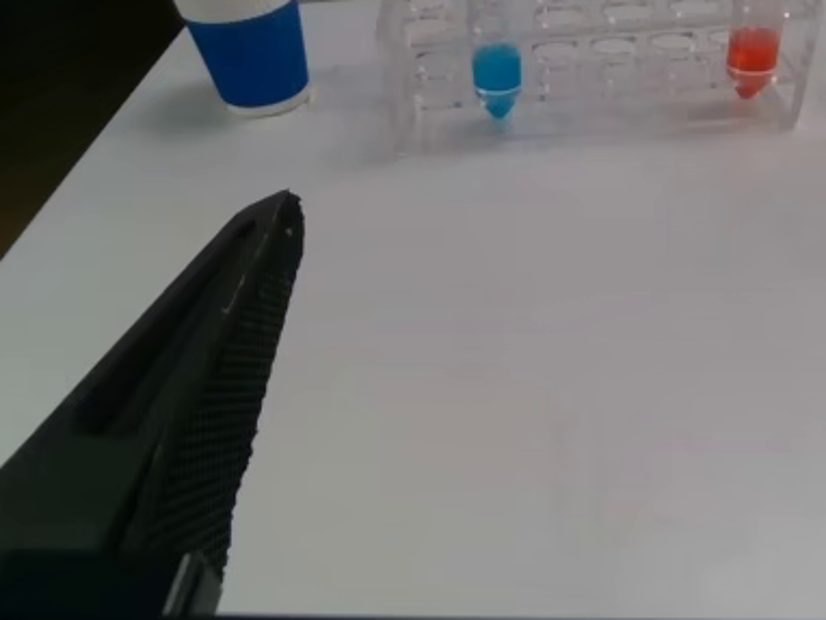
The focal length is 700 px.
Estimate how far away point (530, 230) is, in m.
0.353
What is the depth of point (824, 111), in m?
0.421
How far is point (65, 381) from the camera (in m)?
0.296
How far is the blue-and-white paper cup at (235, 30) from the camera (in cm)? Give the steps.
True span ≈ 6.4 cm
Opposite edges: (192, 36), (299, 22)
Apparent span = √((299 - 192)² + (36 - 22)²) = 108 px
Depth = focal length × true span / apparent span = 700 × 6.4 / 108 = 41.5 cm
